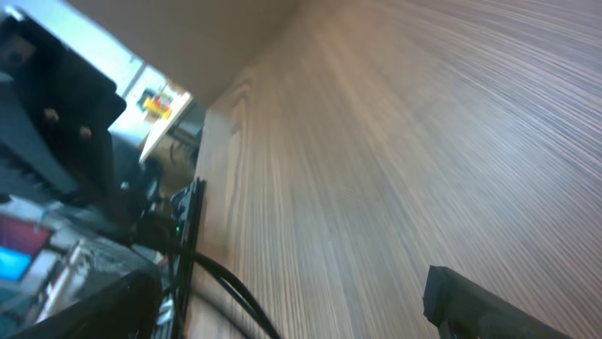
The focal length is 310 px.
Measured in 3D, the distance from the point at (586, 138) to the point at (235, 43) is 82.4 cm.
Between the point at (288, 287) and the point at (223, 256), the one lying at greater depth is the point at (223, 256).
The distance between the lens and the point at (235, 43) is 85.1 cm.
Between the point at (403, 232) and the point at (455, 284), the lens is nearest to the point at (455, 284).
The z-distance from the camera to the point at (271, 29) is 83.4 cm.
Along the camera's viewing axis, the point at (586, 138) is 18.1 cm out.
